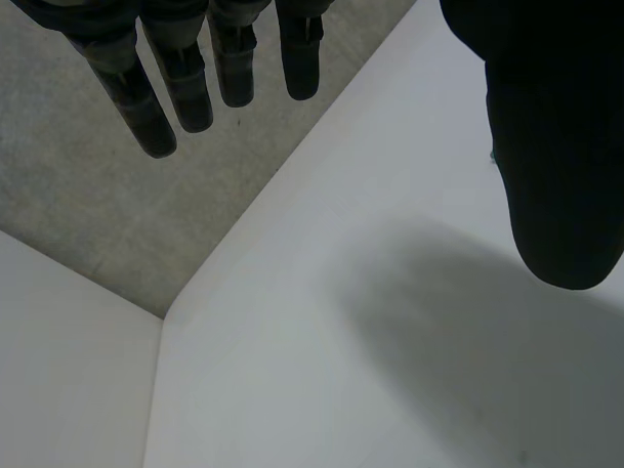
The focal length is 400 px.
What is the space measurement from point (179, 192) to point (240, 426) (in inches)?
17.73

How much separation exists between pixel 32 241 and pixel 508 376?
703 millimetres

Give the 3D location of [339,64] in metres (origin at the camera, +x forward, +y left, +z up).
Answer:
(0.671, -0.046, 0.283)

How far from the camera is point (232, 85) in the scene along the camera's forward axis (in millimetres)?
161

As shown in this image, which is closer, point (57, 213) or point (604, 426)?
point (604, 426)

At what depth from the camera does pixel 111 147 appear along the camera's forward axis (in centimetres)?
62.0

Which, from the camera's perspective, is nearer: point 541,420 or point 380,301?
point 541,420

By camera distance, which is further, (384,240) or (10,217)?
(10,217)

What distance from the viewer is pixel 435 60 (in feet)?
1.455

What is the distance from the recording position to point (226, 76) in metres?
0.158

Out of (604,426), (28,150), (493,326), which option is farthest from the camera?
(28,150)

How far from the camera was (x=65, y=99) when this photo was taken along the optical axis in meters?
0.584

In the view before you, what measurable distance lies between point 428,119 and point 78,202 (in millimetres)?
546

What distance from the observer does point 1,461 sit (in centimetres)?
33.2

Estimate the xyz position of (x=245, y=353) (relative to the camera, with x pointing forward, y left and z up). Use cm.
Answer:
(37.3, 6.2, -11.2)

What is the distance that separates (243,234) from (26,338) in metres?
0.302

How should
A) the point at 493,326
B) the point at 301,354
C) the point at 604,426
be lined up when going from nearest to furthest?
the point at 604,426 → the point at 493,326 → the point at 301,354

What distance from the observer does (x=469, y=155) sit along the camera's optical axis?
28.4cm

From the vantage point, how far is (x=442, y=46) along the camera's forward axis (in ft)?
1.489

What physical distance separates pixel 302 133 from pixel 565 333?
58.0 centimetres

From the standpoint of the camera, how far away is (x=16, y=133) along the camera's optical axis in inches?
22.90

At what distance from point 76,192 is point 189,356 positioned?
0.336m

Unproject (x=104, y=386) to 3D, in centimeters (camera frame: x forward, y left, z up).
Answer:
(47.8, 25.1, -18.4)
